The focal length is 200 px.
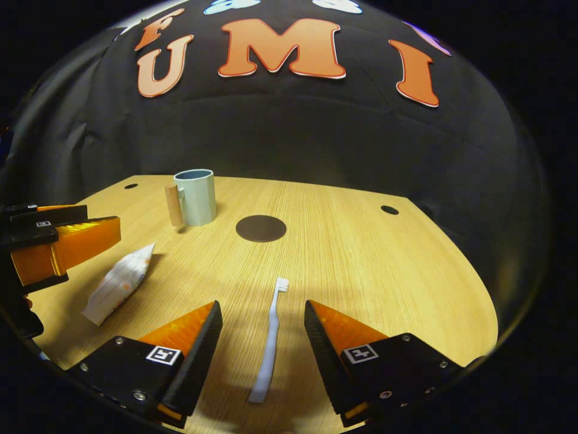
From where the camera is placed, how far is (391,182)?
22.14 inches

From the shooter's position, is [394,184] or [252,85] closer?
[252,85]

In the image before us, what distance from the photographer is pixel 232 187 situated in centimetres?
53.2

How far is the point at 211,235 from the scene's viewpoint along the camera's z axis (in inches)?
12.11

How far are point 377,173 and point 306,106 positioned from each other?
311mm

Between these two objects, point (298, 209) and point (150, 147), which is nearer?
point (298, 209)

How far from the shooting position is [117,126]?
1.579ft

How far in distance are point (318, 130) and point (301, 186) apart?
19.9 centimetres

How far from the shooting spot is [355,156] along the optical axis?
529mm

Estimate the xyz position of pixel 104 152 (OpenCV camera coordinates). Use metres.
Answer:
(-0.833, -0.363, 0.528)

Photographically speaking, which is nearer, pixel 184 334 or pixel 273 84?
pixel 184 334

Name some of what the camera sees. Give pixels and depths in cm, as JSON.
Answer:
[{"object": "white toothbrush", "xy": [270, 337], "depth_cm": 15.4}, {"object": "wooden table", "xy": [354, 259], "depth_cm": 28.8}, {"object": "tube", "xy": [116, 283], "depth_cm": 14.7}, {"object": "dark round coaster", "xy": [260, 228], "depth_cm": 34.4}]

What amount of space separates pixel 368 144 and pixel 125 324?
67.3 centimetres

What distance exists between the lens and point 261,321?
0.174 meters

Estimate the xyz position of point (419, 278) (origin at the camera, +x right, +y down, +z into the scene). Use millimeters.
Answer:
(220, 108, 248)

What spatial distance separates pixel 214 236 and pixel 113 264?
18.5cm

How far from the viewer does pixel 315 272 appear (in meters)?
0.256

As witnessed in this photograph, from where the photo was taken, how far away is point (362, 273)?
0.849ft
